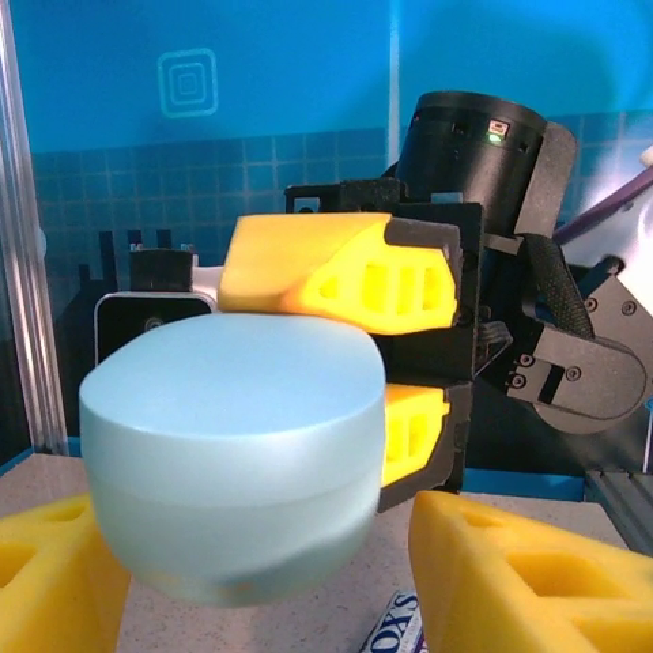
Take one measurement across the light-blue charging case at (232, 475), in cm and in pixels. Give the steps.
Real size ≈ 4.5 cm
Opposite edges: (232, 314), (232, 606)
Apparent size = 606 − 314 = 292 px
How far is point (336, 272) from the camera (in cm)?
9.8
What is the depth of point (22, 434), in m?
0.769
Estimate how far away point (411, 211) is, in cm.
13.8
